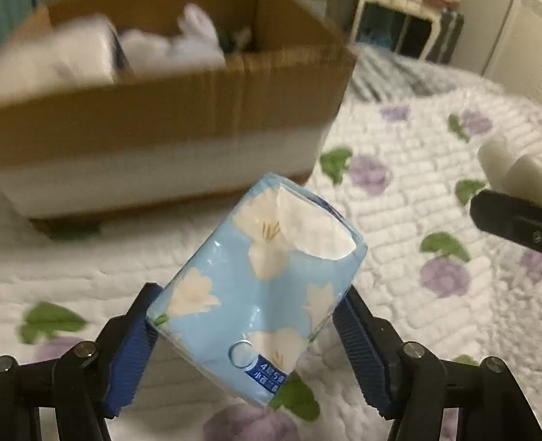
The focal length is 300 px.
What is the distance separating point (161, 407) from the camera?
0.13 m

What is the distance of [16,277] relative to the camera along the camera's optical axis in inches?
5.62

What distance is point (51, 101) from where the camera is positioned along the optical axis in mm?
97

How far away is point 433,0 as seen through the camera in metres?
1.44

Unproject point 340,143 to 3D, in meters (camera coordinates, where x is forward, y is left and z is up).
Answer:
(0.261, -0.062, 0.068)

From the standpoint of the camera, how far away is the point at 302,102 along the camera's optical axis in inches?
5.90

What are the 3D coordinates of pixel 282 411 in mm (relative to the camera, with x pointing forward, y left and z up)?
(135, -7, -98)

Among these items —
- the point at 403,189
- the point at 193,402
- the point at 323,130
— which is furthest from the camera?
the point at 403,189

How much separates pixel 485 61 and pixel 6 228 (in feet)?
8.72

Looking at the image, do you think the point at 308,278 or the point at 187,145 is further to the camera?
the point at 187,145

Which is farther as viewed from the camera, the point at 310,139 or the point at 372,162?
the point at 372,162

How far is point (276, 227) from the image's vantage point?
0.09m

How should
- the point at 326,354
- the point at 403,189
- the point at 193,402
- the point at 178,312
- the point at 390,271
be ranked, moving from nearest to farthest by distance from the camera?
the point at 178,312, the point at 193,402, the point at 326,354, the point at 390,271, the point at 403,189

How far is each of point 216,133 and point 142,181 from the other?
0.05m

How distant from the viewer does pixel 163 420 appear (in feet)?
0.40

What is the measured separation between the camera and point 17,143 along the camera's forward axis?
0.10 meters

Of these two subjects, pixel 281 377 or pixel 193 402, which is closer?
pixel 281 377

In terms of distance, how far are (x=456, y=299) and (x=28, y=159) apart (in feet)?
0.94

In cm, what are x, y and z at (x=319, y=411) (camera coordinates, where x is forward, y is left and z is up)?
(13.6, -2.7, -10.0)

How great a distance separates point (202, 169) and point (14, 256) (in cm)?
14.2

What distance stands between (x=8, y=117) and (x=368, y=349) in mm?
167

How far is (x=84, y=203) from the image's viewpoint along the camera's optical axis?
158 millimetres

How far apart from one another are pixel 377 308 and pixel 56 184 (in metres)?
0.21
